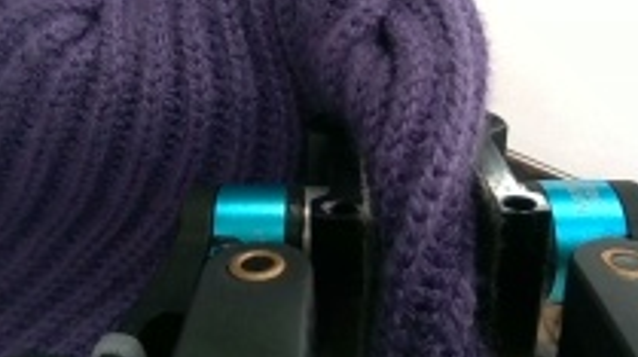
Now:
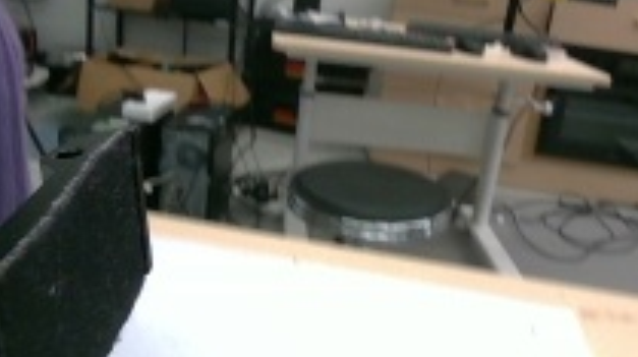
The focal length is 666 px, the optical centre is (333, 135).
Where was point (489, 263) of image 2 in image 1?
out of view
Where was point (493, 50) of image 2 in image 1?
out of view
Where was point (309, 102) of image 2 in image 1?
hidden
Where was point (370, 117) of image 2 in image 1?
out of view
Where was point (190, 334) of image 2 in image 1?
out of view
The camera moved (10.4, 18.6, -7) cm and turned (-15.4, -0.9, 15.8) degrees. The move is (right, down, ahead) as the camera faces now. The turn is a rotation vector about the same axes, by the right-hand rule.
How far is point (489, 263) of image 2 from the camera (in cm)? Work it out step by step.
Match in image 1: out of view, so can't triangulate
Estimated depth ≈ 194.1 cm
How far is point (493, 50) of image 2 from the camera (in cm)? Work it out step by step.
Match in image 1: out of view, so can't triangulate
Estimated depth ≈ 171.5 cm
